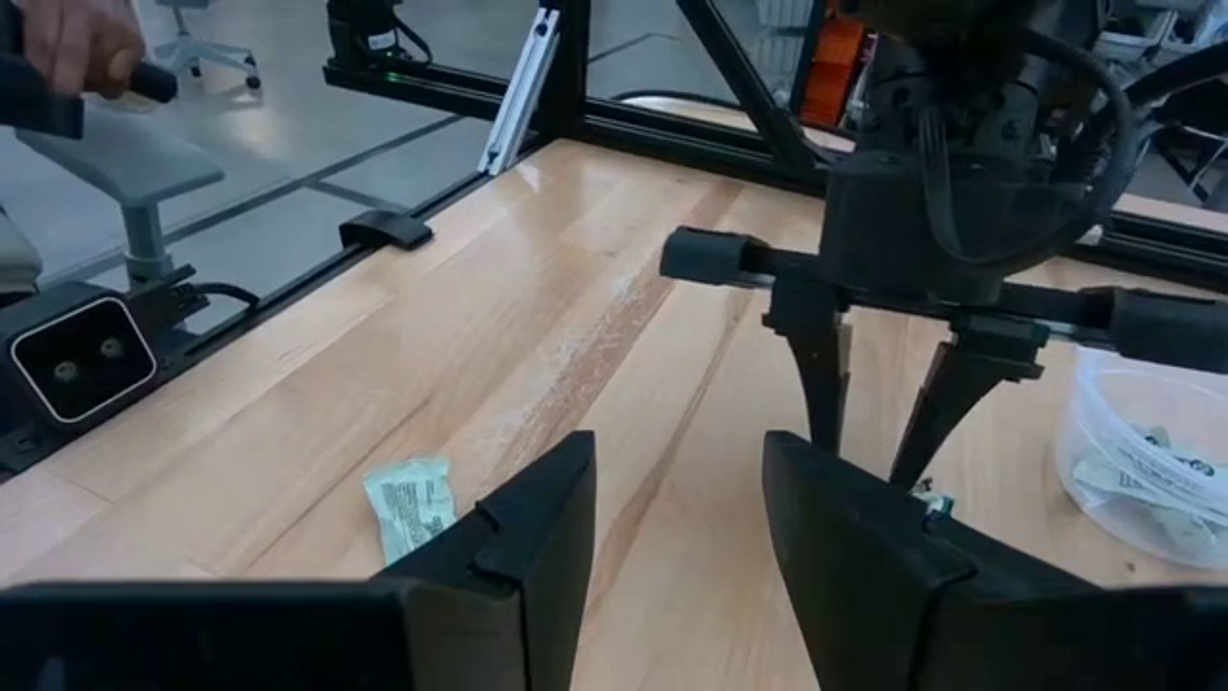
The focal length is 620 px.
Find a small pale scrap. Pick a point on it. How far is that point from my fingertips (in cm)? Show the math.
Where the fingertips would meet: at (676, 455), depth ≈ 10.9 cm
Small pale scrap: at (407, 488), depth ≈ 24.5 cm
Forward = object depth − fingertip depth = 24.5 − 10.9 = 13.6 cm
Right of the fingertips ≈ -9.3 cm
Down from the fingertips ≈ 3.7 cm
Total distance = √(forward² + right² + down²) = √(13.6² + (-9.3)² + 3.7²) = 16.9 cm
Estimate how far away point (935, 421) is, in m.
0.22
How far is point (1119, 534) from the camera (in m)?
0.26
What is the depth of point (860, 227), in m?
0.18
